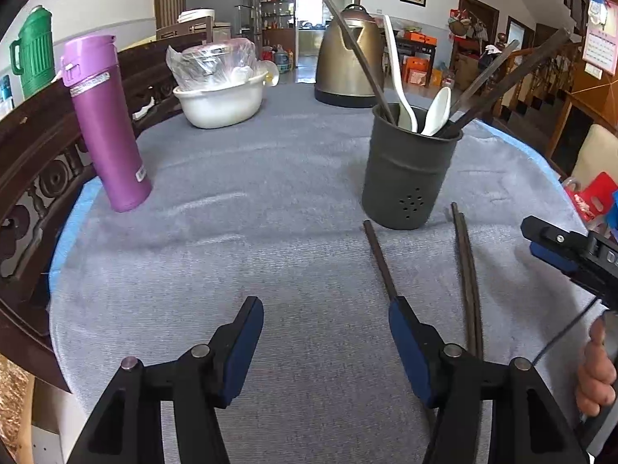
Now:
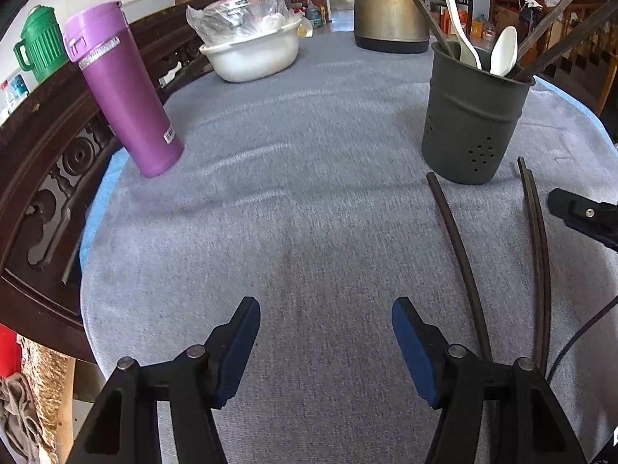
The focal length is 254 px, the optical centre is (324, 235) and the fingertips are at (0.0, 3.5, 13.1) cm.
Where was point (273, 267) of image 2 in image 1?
[228, 299]
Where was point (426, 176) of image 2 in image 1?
[363, 224]
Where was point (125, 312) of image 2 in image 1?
[94, 333]
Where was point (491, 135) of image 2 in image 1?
[420, 186]
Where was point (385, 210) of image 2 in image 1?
[325, 253]
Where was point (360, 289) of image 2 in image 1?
[302, 319]
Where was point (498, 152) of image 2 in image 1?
[428, 200]
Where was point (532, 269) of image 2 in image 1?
[461, 299]
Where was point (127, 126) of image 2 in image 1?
[104, 160]
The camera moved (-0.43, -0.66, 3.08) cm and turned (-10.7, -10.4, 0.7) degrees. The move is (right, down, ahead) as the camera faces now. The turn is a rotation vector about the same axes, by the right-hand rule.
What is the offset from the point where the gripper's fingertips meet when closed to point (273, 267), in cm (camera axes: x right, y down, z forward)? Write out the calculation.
In image 1: (228, 299)
Lens distortion: too large to triangulate
Estimated depth ~ 16.8 cm
Right of the camera = (x - centre x) * depth / focal length = (273 - 324) * 16.8 / 254 = -3.4 cm
Down from the camera = (y - centre y) * depth / focal length = (267 - 235) * 16.8 / 254 = 2.1 cm
From the fingertips = (right, down, depth) - fingertips = (-3.4, 2.1, 16.8) - (0.0, 3.5, 13.1) = (-3.4, -1.4, 3.7) cm
Would closing now pinch that exact spot? no
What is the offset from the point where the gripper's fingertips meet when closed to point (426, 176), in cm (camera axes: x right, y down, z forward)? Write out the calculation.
In image 1: (363, 224)
Lens distortion: too large to triangulate
Estimated depth ~ 19.4 cm
Right of the camera ~ 8.4 cm
Down from the camera ~ -4.9 cm
From the fingertips = (right, down, depth) - fingertips = (8.4, -4.9, 19.4) - (0.0, 3.5, 13.1) = (8.4, -8.4, 6.3) cm
Would closing now pinch that exact spot? no
